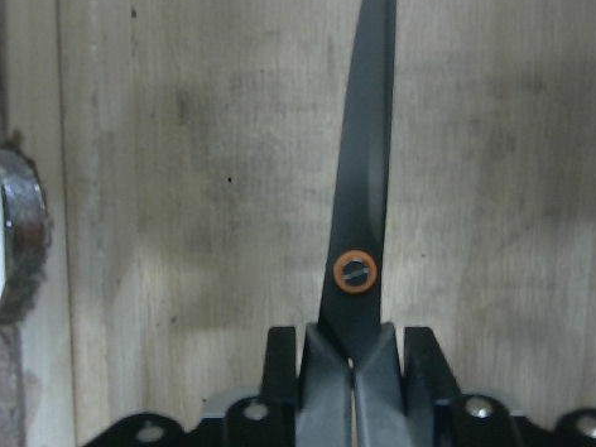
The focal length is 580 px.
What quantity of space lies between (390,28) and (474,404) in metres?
0.086

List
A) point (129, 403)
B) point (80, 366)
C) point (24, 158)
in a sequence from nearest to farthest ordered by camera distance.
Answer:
point (24, 158), point (80, 366), point (129, 403)

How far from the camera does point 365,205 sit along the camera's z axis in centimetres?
13.9

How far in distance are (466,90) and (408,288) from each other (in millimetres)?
68

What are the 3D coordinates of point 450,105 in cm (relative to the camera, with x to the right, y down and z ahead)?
(4.9, -3.8, 18.7)

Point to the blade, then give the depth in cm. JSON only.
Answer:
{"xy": [364, 182], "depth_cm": 13.8}

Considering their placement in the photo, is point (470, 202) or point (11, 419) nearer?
point (11, 419)

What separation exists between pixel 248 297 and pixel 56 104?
0.290 ft

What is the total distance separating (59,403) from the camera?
147 millimetres

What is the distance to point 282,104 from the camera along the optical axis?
7.46 inches

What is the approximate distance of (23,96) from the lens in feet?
0.428

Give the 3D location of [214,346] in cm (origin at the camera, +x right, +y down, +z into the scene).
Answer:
(-2.8, 4.1, 19.8)

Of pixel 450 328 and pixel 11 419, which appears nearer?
pixel 11 419

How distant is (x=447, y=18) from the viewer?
0.599 ft

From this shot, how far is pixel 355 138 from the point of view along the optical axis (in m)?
0.138

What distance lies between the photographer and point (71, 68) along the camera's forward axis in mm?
145

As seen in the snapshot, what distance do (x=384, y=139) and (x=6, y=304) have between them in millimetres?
97

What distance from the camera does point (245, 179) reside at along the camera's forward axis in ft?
0.632
